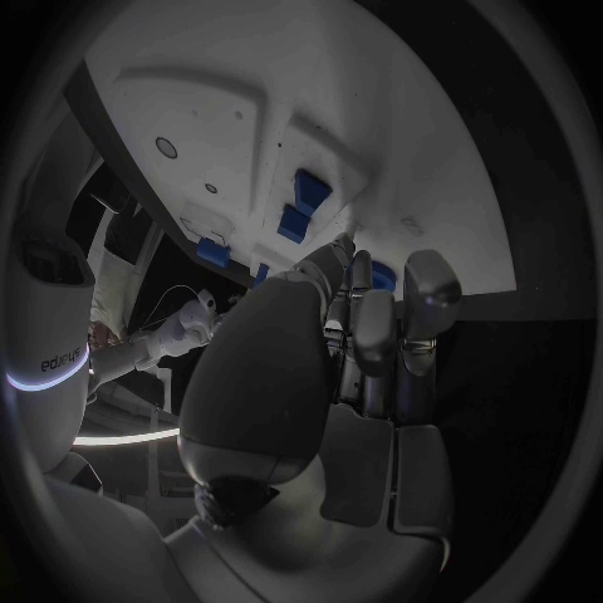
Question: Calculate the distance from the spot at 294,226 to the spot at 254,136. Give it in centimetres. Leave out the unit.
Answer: 6.1

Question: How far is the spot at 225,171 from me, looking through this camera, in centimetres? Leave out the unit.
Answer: 10.8

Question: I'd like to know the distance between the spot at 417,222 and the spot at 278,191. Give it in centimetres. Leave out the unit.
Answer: 10.4

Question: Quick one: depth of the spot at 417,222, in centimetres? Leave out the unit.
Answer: 10.2

